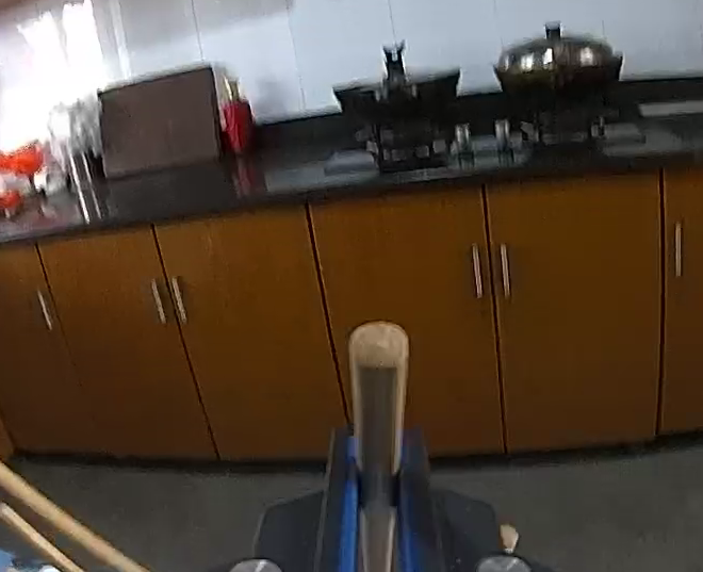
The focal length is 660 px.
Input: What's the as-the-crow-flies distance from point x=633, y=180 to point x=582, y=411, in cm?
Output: 56.3 centimetres.
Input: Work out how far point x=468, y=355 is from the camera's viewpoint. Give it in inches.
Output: 57.4 inches.
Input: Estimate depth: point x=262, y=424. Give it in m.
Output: 1.644 metres.
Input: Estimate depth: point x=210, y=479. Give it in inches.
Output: 68.0 inches.
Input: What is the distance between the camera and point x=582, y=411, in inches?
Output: 57.8 inches.
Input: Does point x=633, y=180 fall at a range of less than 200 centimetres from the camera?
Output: Yes.
